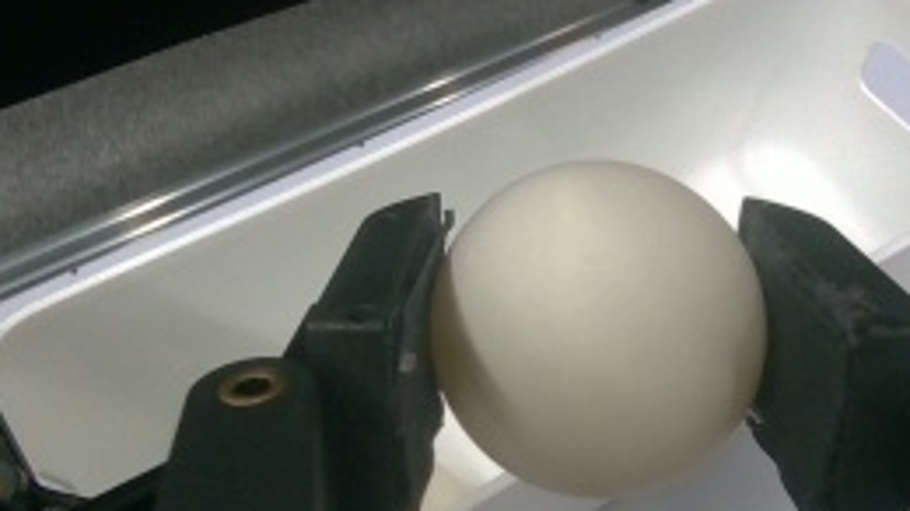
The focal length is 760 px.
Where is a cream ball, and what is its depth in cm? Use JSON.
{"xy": [596, 327], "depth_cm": 8.1}
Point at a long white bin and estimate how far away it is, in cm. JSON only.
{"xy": [750, 99], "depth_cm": 28.8}
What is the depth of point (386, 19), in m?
1.37
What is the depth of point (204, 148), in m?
1.24
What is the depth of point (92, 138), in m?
1.27
